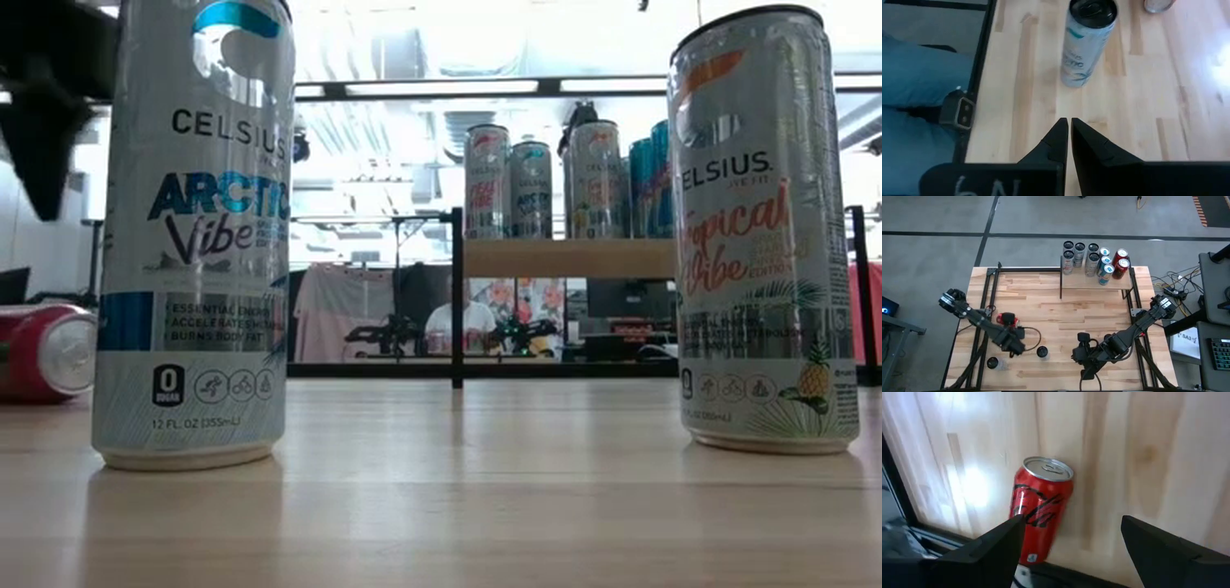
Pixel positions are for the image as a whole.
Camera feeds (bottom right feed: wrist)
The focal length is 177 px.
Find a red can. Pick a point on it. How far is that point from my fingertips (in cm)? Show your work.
Where the fingertips would meet: pixel (1073, 522), depth ≈ 11.0 cm
Red can: pixel (1039, 514), depth ≈ 16.3 cm
Forward = object depth − fingertip depth = 16.3 − 11.0 = 5.3 cm
Right of the fingertips ≈ -2.6 cm
Down from the fingertips ≈ 0.2 cm
Total distance = √(forward² + right² + down²) = √(5.3² + (-2.6)² + 0.2²) = 5.9 cm
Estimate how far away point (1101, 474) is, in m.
0.199
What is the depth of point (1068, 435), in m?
0.198
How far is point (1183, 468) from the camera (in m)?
0.165
